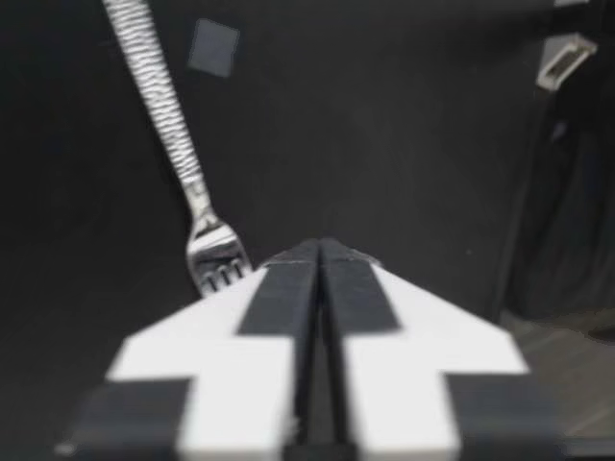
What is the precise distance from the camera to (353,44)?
0.999ft

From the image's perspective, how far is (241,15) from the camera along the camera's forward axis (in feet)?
0.90

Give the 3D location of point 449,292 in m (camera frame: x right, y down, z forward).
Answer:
(0.073, 0.039, 0.364)

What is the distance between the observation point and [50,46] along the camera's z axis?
23.9 centimetres

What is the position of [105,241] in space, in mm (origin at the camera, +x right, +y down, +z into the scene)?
(-94, 6, 261)

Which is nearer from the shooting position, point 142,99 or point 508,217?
point 142,99

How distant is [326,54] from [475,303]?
17.8 cm

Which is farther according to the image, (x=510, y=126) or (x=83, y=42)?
(x=510, y=126)

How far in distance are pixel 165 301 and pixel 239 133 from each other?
0.274 feet

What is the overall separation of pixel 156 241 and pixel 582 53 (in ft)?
0.92

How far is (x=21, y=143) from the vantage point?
0.783ft

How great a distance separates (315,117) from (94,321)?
0.14 metres

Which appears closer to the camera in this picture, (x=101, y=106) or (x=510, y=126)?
(x=101, y=106)

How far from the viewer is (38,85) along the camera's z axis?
23.9cm

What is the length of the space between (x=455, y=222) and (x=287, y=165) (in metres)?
0.12

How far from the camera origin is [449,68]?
1.105 ft

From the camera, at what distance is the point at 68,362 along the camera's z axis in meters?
0.26

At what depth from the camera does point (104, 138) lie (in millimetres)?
254

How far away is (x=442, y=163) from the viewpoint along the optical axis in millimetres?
345

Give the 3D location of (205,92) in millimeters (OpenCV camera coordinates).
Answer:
(-54, -60, 271)
